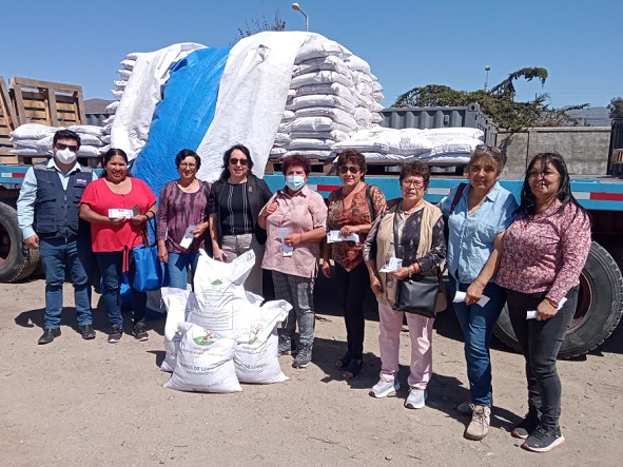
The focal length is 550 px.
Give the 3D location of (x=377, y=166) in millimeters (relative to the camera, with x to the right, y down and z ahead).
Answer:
(651, -664, 5407)

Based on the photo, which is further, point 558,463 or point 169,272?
point 169,272

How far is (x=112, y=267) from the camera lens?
4.52 m

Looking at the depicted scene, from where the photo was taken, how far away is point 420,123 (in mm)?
6877

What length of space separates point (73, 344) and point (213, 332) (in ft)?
5.23

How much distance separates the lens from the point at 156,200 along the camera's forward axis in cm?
504

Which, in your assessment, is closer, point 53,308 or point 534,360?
point 534,360

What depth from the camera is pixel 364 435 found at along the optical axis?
10.3ft

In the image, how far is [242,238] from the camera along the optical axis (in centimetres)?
421

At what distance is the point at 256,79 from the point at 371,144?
54.4 inches

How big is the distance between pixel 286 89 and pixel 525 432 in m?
3.55

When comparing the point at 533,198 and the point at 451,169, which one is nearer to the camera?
the point at 533,198

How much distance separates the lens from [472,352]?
3.16m

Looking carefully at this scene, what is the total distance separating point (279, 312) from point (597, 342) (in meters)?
2.46

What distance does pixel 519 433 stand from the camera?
3.15m

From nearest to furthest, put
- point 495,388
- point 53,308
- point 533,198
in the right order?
point 533,198 < point 495,388 < point 53,308

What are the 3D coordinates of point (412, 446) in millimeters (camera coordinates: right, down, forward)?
(558, 1175, 3042)

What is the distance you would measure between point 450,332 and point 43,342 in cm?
359

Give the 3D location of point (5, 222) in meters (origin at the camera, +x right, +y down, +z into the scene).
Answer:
(-3.73, -0.13, 6.58)

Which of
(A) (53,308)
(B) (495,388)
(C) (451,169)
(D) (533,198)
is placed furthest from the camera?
(C) (451,169)

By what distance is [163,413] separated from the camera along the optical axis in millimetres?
3363

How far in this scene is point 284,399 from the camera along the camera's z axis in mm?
3596

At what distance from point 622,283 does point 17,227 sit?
6296 mm
